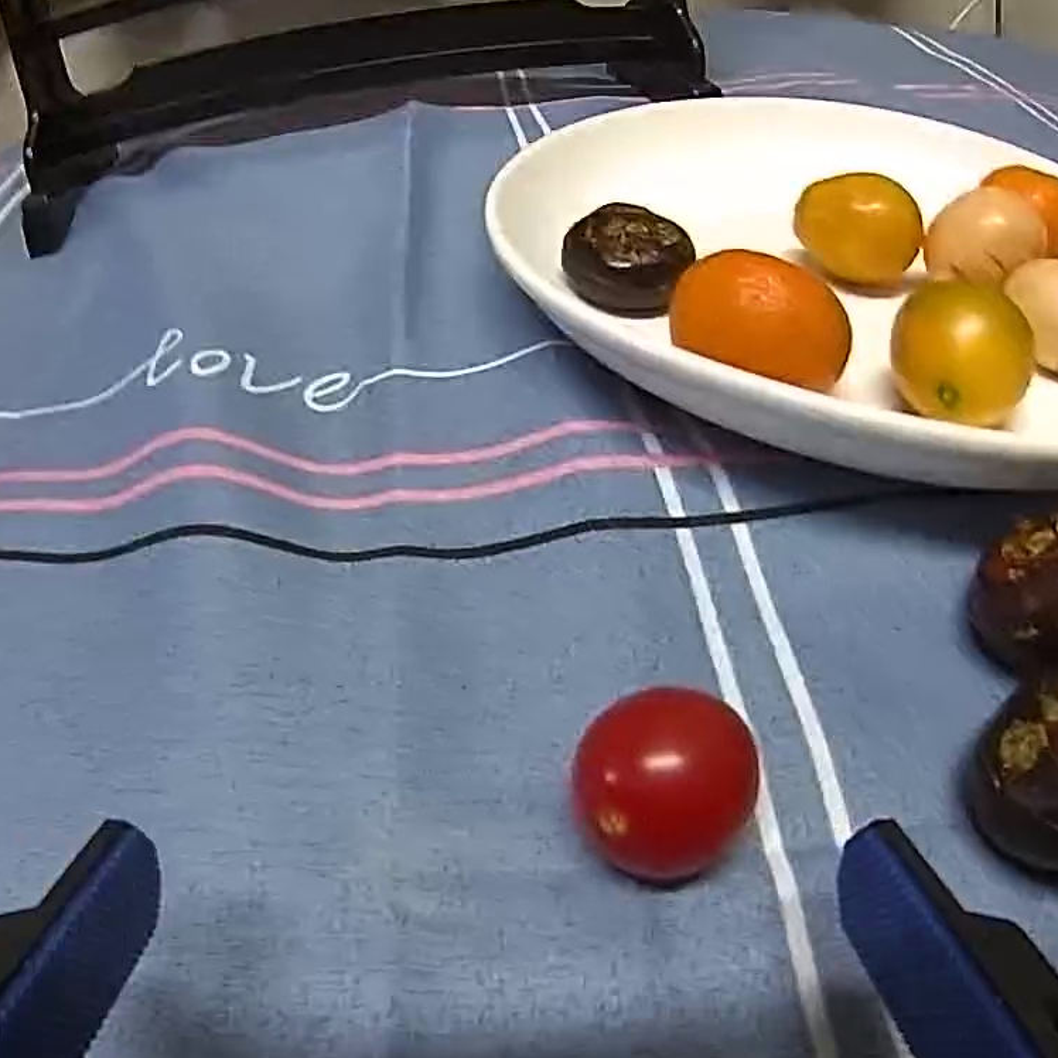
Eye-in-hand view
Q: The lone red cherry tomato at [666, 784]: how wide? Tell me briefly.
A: 30 mm, roughly.
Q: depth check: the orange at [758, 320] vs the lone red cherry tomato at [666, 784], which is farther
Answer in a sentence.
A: I'd go with the orange.
